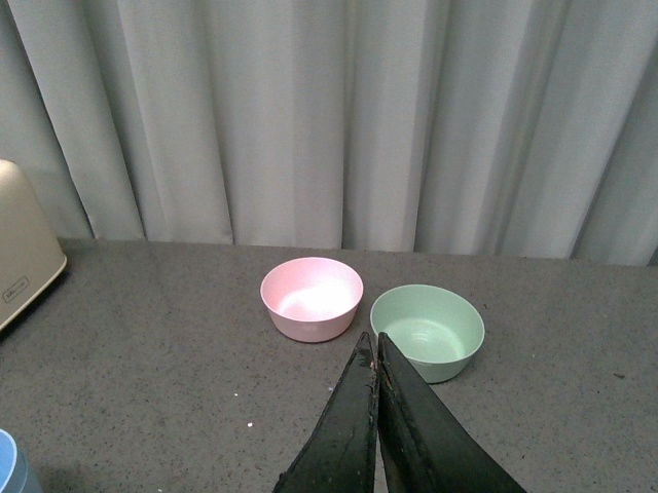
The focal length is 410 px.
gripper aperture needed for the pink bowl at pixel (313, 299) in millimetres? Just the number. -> 113
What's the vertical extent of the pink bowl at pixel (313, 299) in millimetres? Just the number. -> 46
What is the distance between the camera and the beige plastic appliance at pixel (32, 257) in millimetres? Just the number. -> 507
